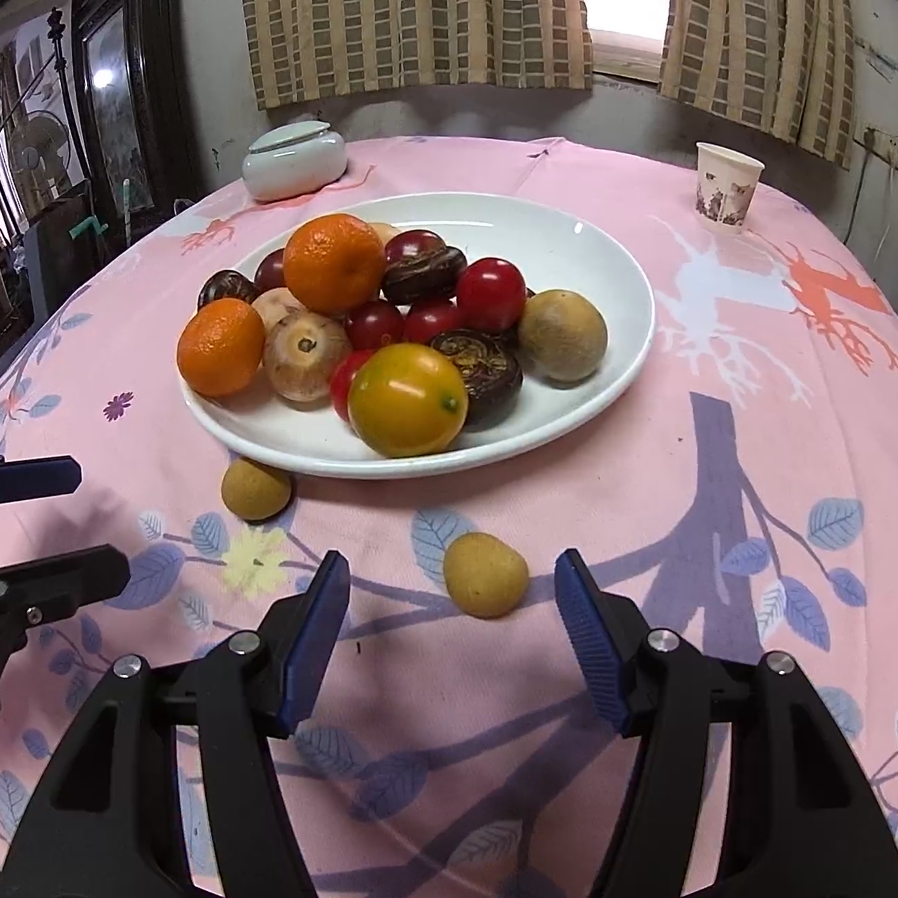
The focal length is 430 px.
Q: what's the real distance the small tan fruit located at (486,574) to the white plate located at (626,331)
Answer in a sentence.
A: Taking depth into account, the small tan fruit and the white plate are 133 mm apart.
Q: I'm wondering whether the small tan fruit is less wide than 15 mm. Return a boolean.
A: false
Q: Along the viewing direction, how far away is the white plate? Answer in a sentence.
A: The depth of the white plate is 184 mm.
